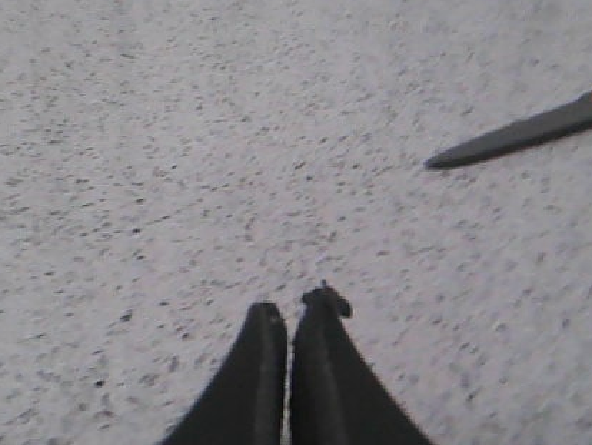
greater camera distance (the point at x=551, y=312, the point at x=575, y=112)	The point at x=575, y=112
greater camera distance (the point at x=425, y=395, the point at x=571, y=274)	The point at x=571, y=274
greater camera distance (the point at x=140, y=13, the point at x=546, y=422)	The point at x=140, y=13
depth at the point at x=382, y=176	22.8 cm
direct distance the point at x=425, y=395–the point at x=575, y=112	14.2 cm
